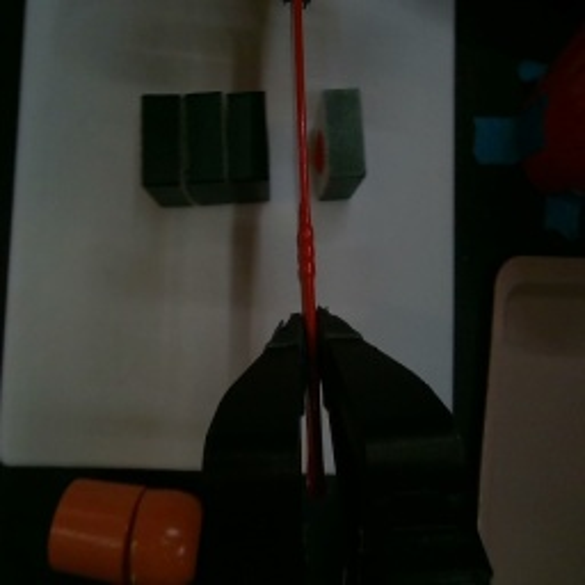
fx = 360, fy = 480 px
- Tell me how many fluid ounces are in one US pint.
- There are 16 US fluid ounces in one US pint.
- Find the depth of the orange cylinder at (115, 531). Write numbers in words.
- seventeen centimetres
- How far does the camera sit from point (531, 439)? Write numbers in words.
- twenty-two centimetres
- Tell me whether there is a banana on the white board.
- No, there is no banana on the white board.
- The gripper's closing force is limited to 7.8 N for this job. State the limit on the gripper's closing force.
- 7.8 N
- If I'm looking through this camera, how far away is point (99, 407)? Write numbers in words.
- twenty centimetres
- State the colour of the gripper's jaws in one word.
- Black
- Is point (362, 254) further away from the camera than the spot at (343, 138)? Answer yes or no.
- yes
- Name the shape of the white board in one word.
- Rectangular
